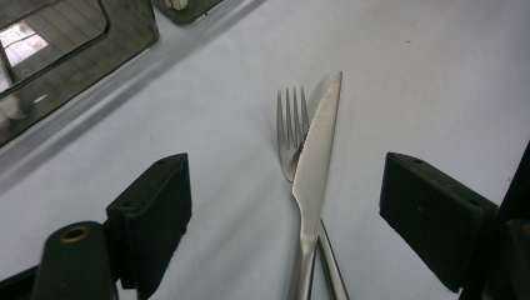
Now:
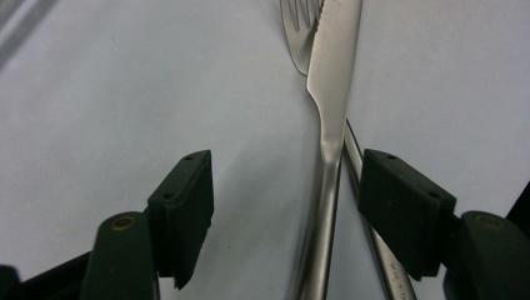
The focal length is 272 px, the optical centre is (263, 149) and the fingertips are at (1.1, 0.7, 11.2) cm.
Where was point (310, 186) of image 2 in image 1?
[290, 272]
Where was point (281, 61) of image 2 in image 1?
[274, 171]
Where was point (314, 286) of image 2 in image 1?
out of view
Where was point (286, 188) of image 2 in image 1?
[268, 272]
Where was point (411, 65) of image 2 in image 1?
[370, 182]
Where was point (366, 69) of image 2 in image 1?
[337, 182]
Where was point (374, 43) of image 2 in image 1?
[342, 164]
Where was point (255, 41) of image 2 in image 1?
[256, 153]
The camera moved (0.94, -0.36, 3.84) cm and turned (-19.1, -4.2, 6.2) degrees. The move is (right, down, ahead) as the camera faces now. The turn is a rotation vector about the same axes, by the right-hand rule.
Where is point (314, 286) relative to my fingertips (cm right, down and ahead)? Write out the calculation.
Match in image 1: out of view, so can't triangulate
Depth by eye ≈ 12.7 cm
Right of the camera = (x − centre x) × depth / focal length = (314 − 263) × 12.7 / 272 = 2.4 cm
Down from the camera = (y − centre y) × depth / focal length = (286 − 149) × 12.7 / 272 = 6.4 cm
Offset = (right, down, depth) − fingertips = (2.4, 6.4, 12.7) − (1.1, 0.7, 11.2) = (1.3, 5.7, 1.5) cm
If I closed now, would that point be between the fingertips? no
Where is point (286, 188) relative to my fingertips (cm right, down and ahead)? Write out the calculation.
Match in image 1: (268, 272)
Lens distortion: small, but there's too little parallax to triangulate reliably
Depth by eye ≈ 13.0 cm
Right of the camera = (x − centre x) × depth / focal length = (286 − 263) × 13.0 / 272 = 1.1 cm
Down from the camera = (y − centre y) × depth / focal length = (188 − 149) × 13.0 / 272 = 1.9 cm
Offset = (right, down, depth) − fingertips = (1.1, 1.9, 13.0) − (1.1, 0.7, 11.2) = (0.0, 1.2, 1.8) cm
If I closed now, would that point be between the fingertips? maybe
